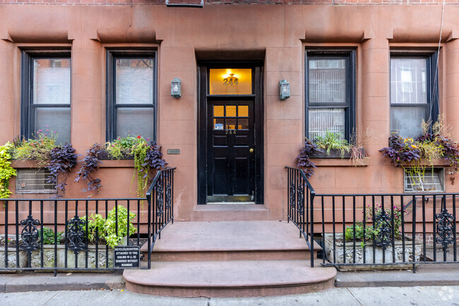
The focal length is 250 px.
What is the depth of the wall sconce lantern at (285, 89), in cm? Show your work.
Edges: (283, 79), (284, 99)
True size ≈ 39.7 cm
Size in pixels = sqrt((284 - 283)^2 + (99 - 79)^2) = 20 px
Distance = focal length * true size / size in pixels = 250 * 39.7 / 20 = 496.2 cm
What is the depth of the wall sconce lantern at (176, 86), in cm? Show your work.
Edges: (176, 77), (175, 98)
True size ≈ 39.8 cm
Size in pixels = sqrt((176 - 175)^2 + (98 - 77)^2) = 21 px
Distance = focal length * true size / size in pixels = 250 * 39.8 / 21 = 473.8 cm
